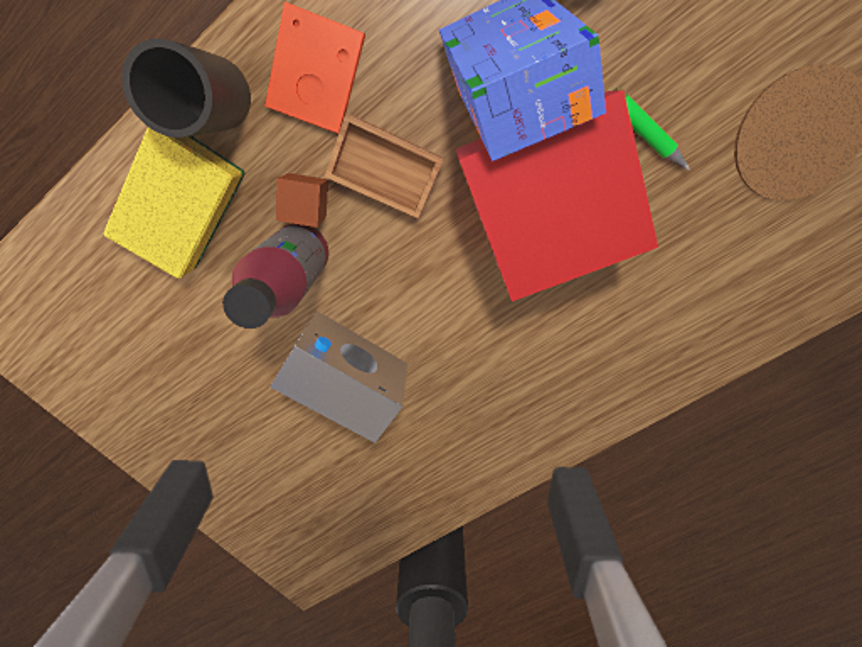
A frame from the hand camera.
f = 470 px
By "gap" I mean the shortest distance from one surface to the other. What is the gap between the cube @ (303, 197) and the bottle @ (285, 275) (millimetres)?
7
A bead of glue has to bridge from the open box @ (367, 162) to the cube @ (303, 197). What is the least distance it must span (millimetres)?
5
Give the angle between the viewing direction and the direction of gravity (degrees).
24
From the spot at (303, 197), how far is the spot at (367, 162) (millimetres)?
60
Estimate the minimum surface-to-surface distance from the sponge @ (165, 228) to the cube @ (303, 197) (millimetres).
36
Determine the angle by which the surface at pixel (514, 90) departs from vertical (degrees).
66
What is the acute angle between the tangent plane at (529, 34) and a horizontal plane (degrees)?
66
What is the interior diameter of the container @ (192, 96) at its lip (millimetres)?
47
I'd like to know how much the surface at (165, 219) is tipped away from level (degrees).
0
